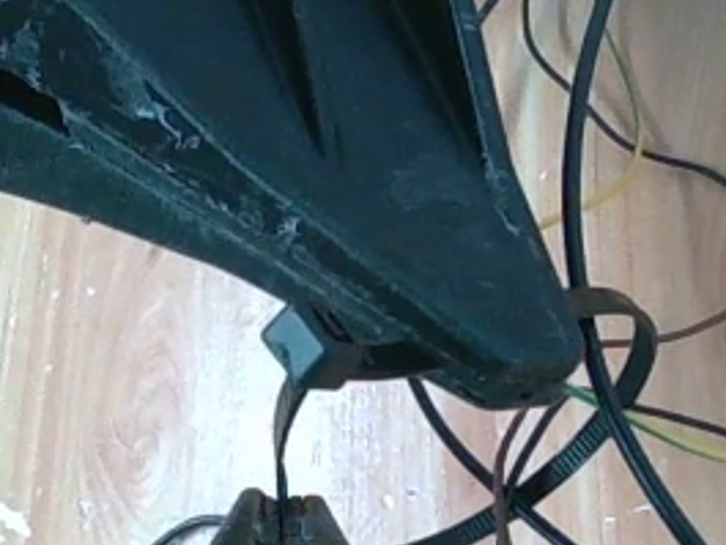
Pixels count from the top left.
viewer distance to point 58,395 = 13 in
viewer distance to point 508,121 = 11 in
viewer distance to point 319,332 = 5 in
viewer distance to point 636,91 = 11 in
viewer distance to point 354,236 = 5 in
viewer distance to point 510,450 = 10 in
